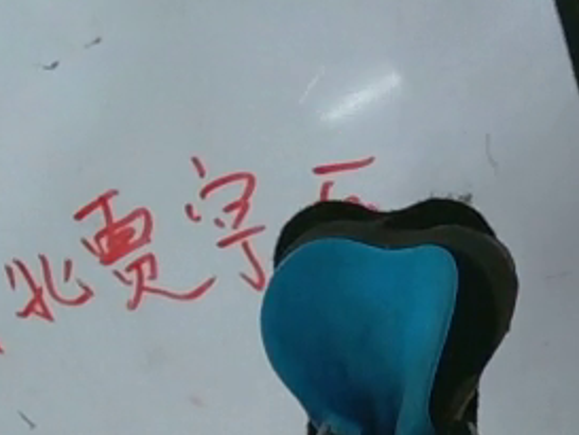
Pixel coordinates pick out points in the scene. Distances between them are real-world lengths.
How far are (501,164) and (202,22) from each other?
0.075 meters

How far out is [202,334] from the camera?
259 mm

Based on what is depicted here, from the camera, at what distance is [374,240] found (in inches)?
5.12

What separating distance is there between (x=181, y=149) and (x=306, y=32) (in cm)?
4.4

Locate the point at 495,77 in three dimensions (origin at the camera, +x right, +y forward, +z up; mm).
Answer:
(47, 207, 32)

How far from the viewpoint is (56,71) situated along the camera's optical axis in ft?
0.749

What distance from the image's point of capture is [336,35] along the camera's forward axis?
211 millimetres

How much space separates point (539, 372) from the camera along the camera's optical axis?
24.4 cm

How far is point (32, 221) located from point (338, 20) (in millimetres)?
97

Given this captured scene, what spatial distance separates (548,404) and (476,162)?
0.256ft

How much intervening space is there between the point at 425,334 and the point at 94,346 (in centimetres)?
16.4

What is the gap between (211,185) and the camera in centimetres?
23.5

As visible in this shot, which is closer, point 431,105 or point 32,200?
point 431,105

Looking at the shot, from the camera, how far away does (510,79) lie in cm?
20.7

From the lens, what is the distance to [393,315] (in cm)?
12.6

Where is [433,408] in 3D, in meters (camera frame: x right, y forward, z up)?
(0.020, 0.126, -0.027)

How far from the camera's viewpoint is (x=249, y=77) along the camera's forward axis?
219 millimetres

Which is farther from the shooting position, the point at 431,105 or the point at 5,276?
the point at 5,276

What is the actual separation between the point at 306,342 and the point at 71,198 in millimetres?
131

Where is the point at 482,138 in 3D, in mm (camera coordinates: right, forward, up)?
(46, 214, 19)
